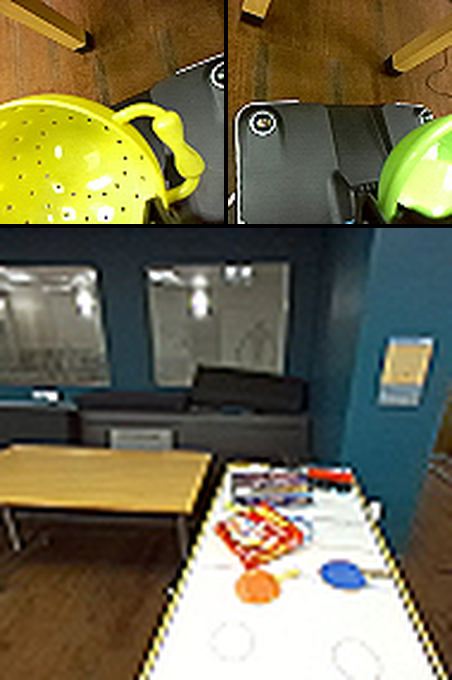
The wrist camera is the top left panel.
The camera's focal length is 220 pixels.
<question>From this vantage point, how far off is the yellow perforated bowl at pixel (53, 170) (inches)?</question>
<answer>About 6.2 inches.</answer>
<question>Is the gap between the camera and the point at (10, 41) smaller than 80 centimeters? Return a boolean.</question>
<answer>False</answer>
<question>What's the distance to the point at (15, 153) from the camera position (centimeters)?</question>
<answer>About 15.0 centimeters.</answer>
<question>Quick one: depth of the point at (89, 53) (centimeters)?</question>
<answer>About 103.2 centimeters.</answer>
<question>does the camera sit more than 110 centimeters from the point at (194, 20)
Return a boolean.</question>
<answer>False</answer>
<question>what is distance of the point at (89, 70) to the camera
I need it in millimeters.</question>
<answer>About 1023 millimeters.</answer>
